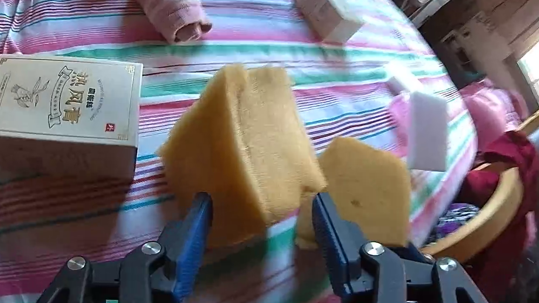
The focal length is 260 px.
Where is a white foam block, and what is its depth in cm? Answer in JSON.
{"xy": [429, 114], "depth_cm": 26.9}
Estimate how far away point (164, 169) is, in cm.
15.6
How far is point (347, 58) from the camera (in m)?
0.34
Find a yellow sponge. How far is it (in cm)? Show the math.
Pixel: (242, 147)
Opposite edges: (210, 80), (264, 231)
Span in pixels = √((264 − 210)² + (231 − 80)²) = 160 px
Real span ≈ 7.2 cm
Depth = focal length × real span / span in pixels = 260 × 7.2 / 160 = 11.7 cm
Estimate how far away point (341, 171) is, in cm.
16.4
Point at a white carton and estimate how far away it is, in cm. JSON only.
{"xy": [49, 114], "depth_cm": 9.3}
